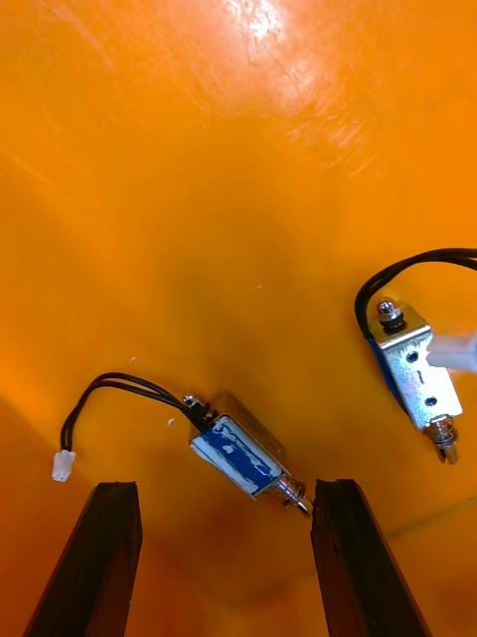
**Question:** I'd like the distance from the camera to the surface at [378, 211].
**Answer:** 10.3 cm.

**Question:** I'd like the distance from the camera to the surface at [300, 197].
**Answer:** 10.2 cm.

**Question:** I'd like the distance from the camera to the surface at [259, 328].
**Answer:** 11.5 cm.

